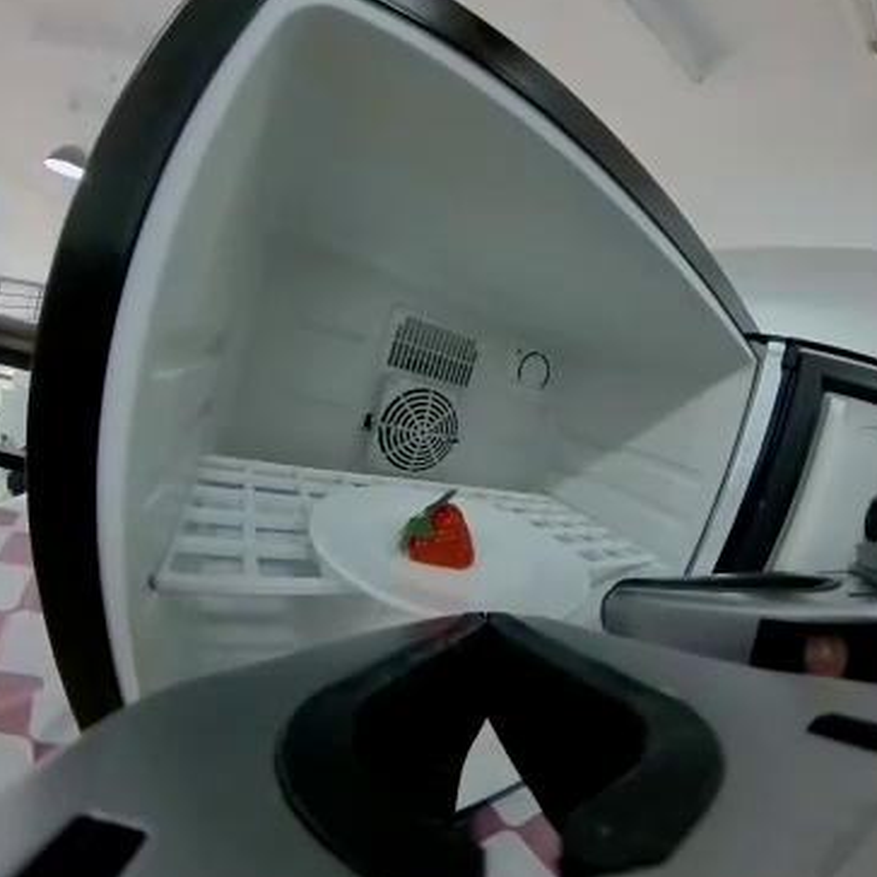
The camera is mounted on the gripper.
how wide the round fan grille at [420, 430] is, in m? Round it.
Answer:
0.08 metres
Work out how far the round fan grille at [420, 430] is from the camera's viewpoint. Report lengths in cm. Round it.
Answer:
33 centimetres
